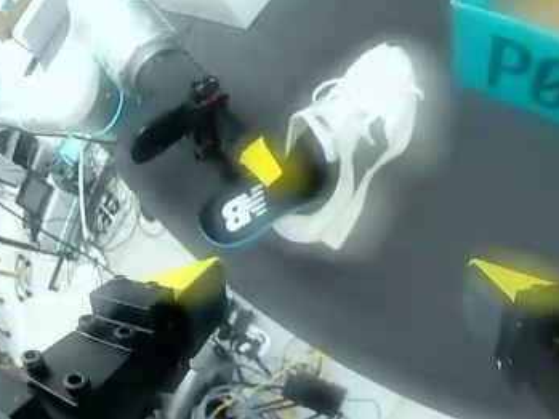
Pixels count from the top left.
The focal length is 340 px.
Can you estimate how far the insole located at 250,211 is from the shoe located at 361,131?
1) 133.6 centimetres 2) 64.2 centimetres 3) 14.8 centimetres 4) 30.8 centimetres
3
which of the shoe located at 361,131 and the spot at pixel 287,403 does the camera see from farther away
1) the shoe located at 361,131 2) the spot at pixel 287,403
2
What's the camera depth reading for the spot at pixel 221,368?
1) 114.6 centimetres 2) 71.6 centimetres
1
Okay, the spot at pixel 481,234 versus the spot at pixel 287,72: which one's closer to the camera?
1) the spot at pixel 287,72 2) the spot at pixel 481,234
2
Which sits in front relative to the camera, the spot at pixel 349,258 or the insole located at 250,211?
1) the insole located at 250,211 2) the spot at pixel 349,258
1
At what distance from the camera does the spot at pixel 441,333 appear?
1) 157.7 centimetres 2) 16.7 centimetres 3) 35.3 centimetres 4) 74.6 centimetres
3
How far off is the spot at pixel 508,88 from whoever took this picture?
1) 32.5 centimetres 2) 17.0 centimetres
1
